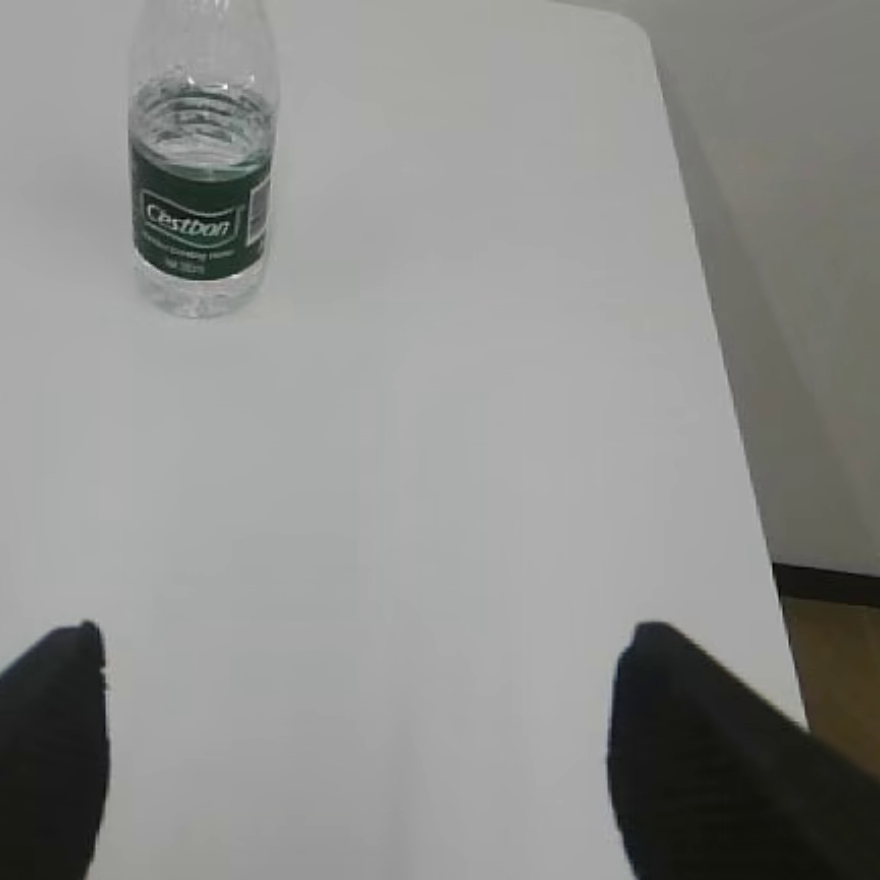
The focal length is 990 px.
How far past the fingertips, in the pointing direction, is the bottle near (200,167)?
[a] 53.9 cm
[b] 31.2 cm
[b]

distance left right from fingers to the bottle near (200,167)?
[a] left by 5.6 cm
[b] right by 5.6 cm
[a]

